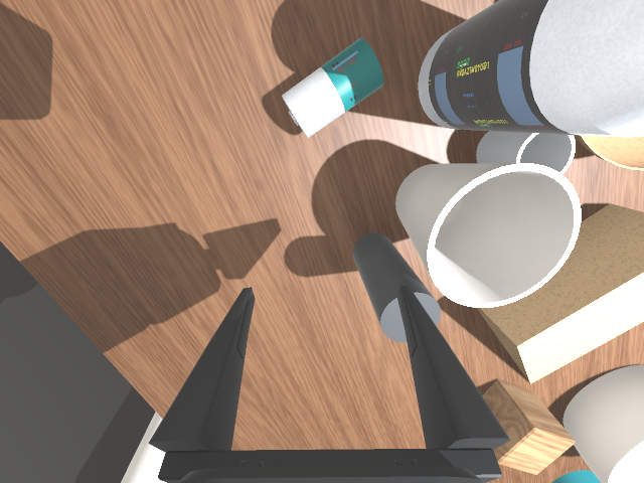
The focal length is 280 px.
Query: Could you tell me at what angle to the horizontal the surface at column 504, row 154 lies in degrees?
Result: 89
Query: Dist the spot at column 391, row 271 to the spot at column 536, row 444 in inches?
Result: 8.8
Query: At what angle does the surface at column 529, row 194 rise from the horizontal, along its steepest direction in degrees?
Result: 82
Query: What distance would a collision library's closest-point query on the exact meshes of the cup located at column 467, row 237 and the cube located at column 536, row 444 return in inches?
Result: 6.6
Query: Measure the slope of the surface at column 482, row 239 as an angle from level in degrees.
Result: 82
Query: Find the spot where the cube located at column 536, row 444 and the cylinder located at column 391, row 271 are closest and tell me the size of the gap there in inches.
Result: 6.9
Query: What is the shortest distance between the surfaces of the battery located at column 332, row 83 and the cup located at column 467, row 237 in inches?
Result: 2.1
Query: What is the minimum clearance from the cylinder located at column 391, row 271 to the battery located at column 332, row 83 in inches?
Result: 3.1
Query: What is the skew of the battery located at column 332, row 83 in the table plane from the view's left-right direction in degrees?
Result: 33
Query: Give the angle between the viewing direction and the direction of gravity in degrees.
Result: 23
